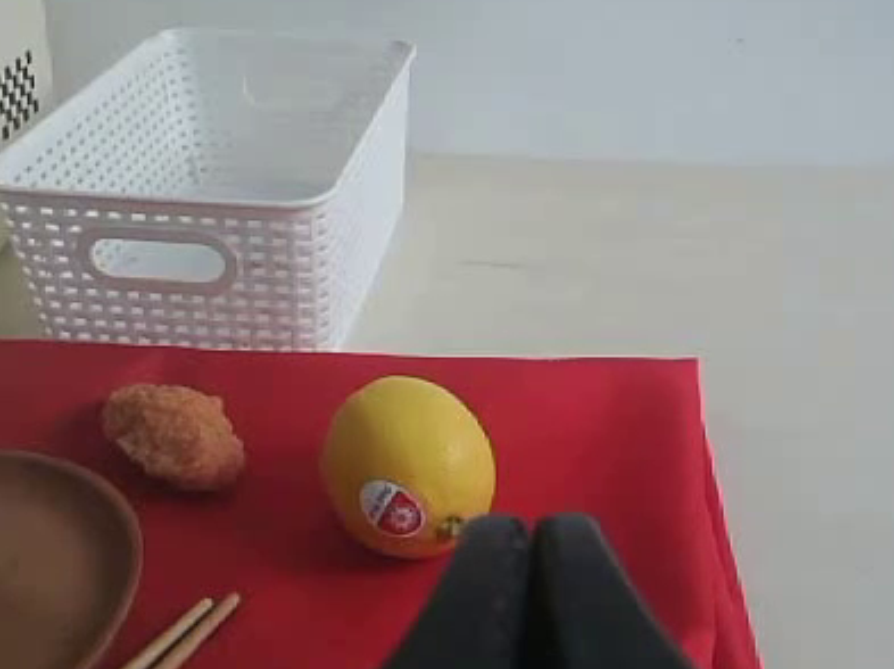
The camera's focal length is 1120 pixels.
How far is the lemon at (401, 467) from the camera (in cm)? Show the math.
Actual span ≈ 5.7 cm
Endpoints: (338, 516), (474, 413)
Apparent span = √((474 − 338)² + (516 − 413)²) = 171 px
Depth = focal length × actual span / apparent span = 1120 × 5.7 / 171 = 37.3 cm
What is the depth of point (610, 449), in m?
0.423
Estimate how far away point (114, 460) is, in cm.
42.6
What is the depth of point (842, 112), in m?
0.675
